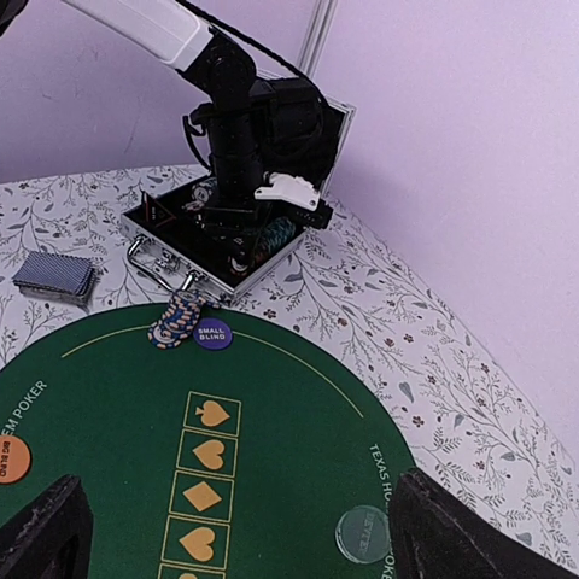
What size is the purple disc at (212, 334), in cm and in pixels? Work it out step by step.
Physical size ≈ 4.6 cm
Endpoints: (193, 334), (232, 334)
Size in pixels = 232 − 193 = 39 px
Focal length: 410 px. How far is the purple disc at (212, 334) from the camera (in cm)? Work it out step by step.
Distance = focal length × physical size / size in pixels = 410 × 4.6 / 39 = 48.4 cm
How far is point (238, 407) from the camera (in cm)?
41.7
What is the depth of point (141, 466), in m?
0.346
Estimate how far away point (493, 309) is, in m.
0.561
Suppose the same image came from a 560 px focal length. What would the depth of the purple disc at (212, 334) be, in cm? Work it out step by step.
Distance = focal length × physical size / size in pixels = 560 × 4.6 / 39 = 66.1 cm
